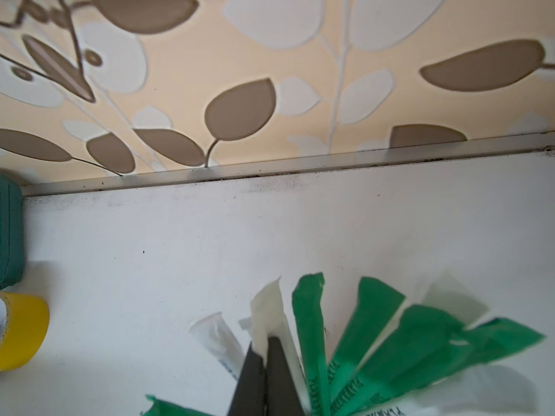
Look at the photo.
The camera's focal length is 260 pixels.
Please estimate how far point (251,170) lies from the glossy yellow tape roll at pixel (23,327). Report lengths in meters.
0.349 meters

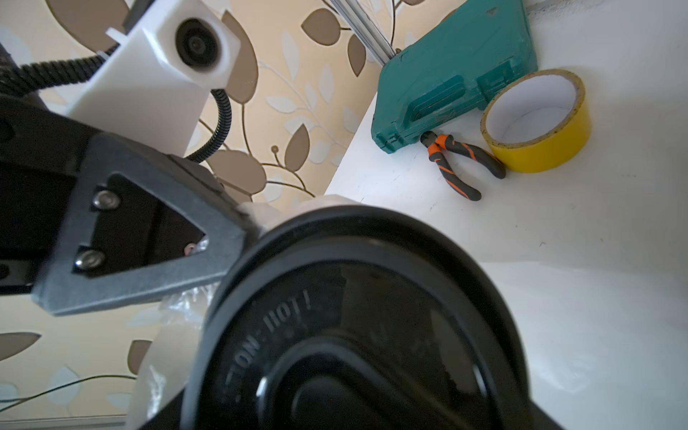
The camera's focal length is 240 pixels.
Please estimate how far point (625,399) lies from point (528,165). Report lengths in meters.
0.194 meters

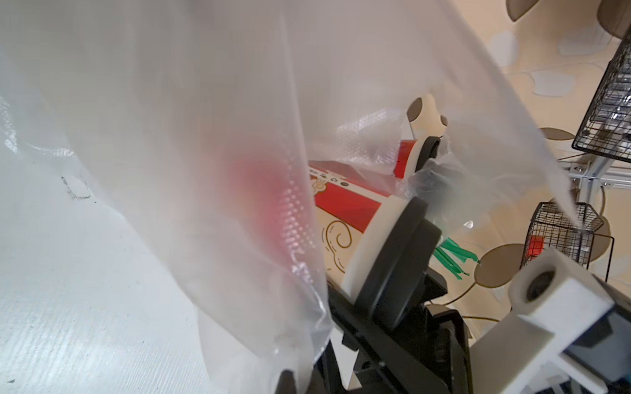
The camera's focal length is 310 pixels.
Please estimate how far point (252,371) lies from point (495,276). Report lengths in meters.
0.835 meters

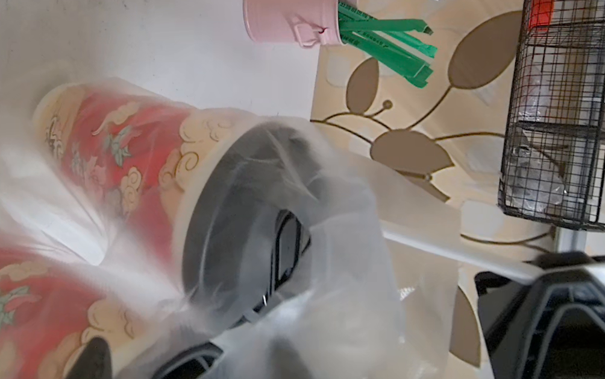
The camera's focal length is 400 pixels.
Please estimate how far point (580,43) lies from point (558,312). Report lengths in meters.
0.570 meters

